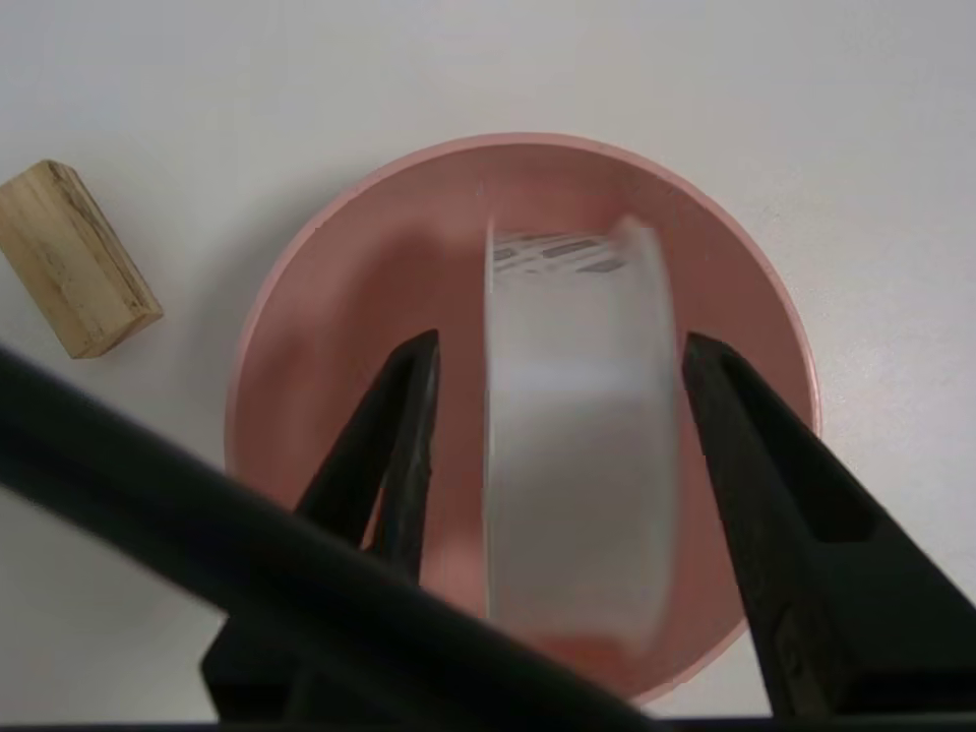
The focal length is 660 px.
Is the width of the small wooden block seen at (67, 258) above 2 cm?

yes

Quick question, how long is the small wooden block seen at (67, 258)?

6.4 cm or so.

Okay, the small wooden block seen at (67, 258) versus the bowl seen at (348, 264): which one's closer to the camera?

Looks like the bowl.

